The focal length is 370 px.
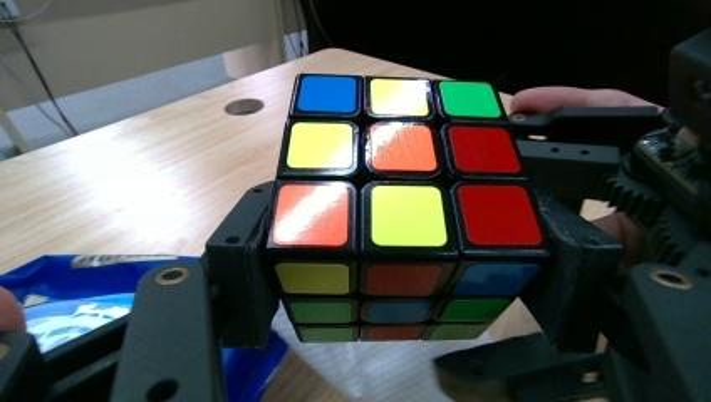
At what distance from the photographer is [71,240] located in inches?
10.97

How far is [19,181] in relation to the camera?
339mm

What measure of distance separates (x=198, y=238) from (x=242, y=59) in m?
1.758

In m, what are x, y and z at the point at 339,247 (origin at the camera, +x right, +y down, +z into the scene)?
(-0.003, 0.008, 0.064)

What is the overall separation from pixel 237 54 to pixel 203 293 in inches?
77.19

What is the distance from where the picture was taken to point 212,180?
1.114ft

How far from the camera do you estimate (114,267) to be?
202mm

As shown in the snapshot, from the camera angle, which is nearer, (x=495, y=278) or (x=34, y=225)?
(x=495, y=278)

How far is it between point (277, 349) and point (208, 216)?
16.2 cm

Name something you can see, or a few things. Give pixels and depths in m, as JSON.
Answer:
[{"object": "cube", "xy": [406, 210], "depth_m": 0.069}]

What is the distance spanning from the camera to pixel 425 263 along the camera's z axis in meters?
0.065

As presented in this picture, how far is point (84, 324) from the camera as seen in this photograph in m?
0.169

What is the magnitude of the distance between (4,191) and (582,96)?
45.6cm

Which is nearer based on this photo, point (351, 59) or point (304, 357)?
point (304, 357)

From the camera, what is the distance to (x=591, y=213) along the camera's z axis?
29.8cm

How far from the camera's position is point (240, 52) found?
70.54 inches

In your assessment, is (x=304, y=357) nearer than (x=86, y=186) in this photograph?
Yes

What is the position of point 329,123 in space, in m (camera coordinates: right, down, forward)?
(-0.006, -0.018, 0.085)
